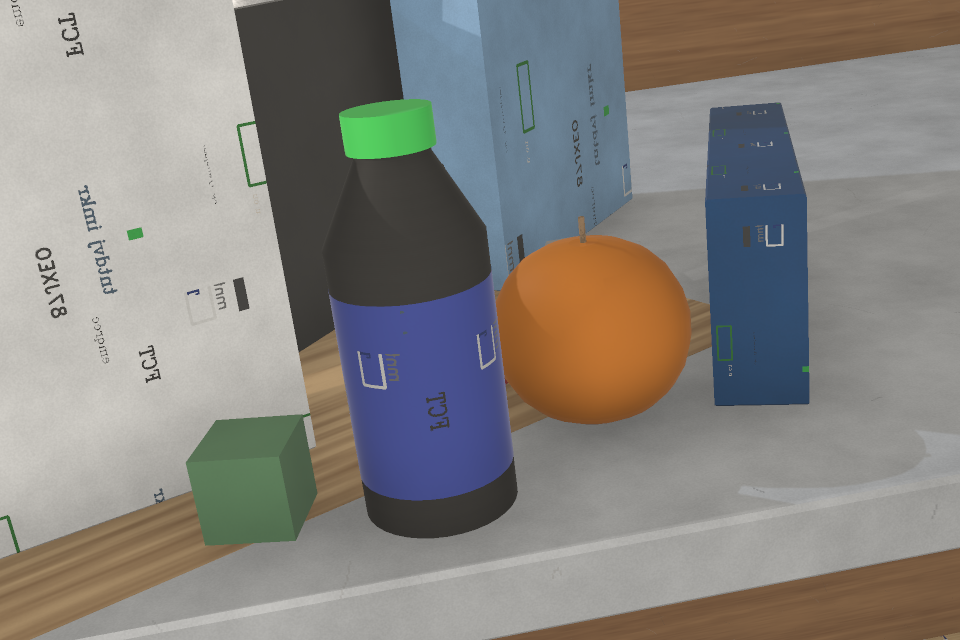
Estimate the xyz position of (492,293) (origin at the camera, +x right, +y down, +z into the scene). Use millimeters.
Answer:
(4, -9, 367)

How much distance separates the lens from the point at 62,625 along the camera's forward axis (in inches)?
13.83

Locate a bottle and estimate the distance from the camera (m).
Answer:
(417, 331), 0.348 m

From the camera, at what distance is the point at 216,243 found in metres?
0.408

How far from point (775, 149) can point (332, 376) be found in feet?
0.750

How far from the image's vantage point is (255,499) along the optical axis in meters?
0.379

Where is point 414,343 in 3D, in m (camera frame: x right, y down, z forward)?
(-0.021, 0.008, 0.349)

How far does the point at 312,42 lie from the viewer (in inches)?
21.72

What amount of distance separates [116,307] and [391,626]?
0.151 meters

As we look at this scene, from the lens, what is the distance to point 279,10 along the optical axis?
528 mm

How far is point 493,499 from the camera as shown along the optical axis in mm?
378

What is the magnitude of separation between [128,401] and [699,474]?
8.32 inches

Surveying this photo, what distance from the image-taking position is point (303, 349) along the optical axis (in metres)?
0.561

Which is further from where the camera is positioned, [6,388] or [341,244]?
[6,388]

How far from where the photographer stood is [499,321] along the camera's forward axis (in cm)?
42.7

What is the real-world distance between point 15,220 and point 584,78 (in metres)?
0.397

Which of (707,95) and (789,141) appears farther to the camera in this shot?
(707,95)
